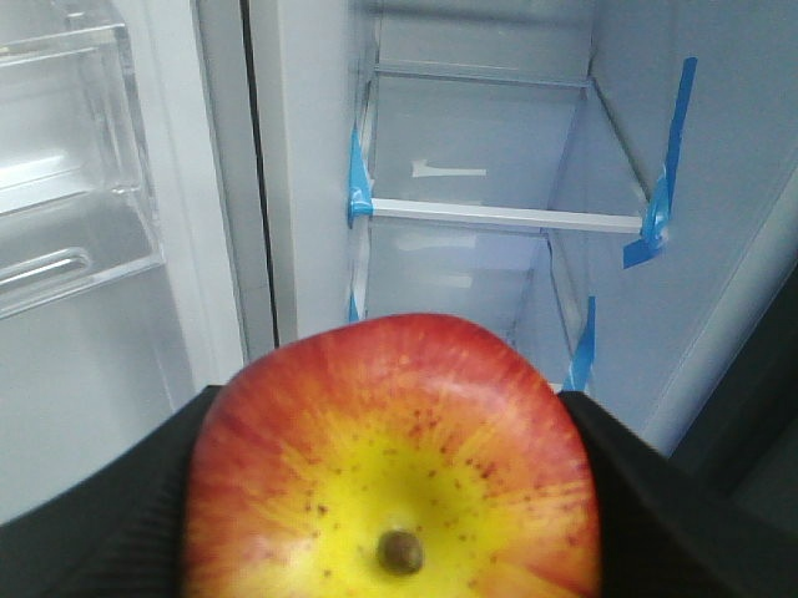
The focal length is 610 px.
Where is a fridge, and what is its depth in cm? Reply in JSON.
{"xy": [240, 180], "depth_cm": 32.4}
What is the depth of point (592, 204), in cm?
79.1
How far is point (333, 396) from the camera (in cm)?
8.9
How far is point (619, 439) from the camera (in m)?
0.095
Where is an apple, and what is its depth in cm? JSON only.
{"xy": [389, 457], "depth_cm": 8.6}
